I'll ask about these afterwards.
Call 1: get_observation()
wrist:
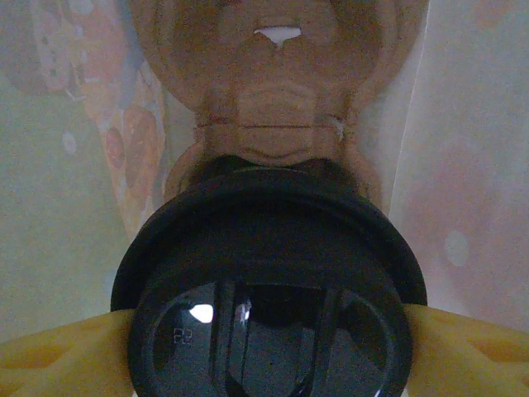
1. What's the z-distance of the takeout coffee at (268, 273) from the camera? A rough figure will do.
7 cm
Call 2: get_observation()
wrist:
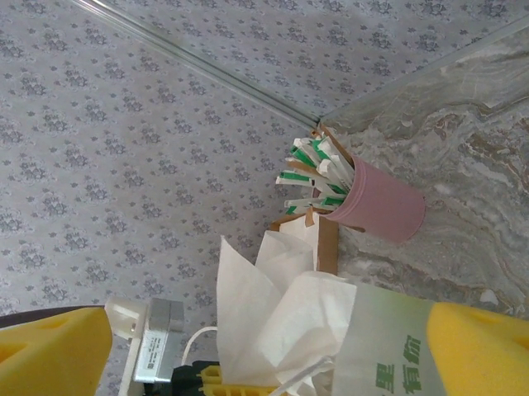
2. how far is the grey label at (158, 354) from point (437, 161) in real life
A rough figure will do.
52 cm
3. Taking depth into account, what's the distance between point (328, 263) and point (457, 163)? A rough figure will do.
30 cm
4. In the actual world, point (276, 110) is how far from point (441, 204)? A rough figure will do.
59 cm
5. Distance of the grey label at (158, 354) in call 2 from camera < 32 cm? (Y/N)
Y
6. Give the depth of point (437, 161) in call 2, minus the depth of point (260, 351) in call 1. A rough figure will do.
46 cm
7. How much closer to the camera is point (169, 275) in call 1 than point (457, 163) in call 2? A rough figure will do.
43 cm
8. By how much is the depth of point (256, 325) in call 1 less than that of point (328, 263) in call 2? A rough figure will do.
58 cm
